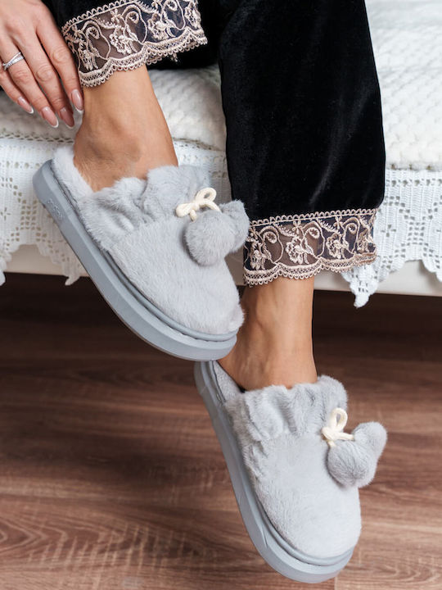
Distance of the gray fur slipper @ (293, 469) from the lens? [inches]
36.1

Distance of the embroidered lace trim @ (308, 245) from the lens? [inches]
36.8

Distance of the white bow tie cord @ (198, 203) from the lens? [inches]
35.2

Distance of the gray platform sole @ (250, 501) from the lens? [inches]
36.7

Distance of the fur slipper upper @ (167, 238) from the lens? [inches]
34.4

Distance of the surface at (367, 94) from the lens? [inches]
36.8

